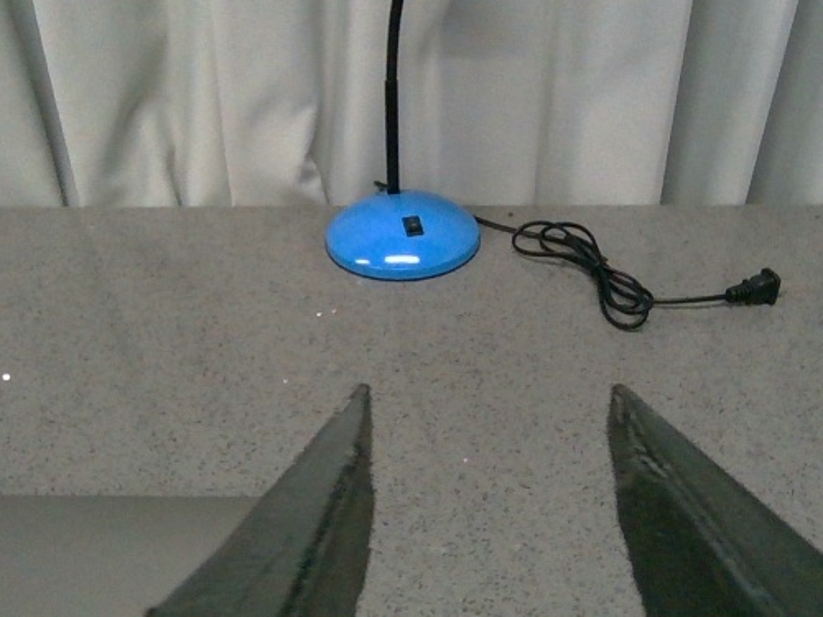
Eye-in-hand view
Input: From the tips of the fingers, how far forward along the approach axis is the laptop at (x=46, y=560)?
Output: 129 mm.
Input: Tell me how to nudge the arm so it's aiming right at the laptop at (x=46, y=560).
Output: Left 199 mm, down 229 mm.
